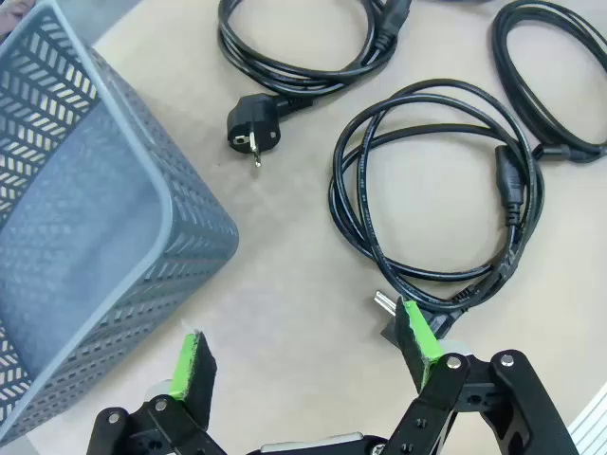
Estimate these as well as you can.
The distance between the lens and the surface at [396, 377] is 23.1 centimeters.
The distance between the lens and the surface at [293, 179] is 24.8 centimeters.
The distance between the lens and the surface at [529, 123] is 22.8 centimeters.
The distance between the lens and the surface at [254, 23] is 26.2 centimeters.
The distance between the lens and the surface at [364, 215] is 22.7 centimeters.
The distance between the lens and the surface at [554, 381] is 21.6 centimeters.
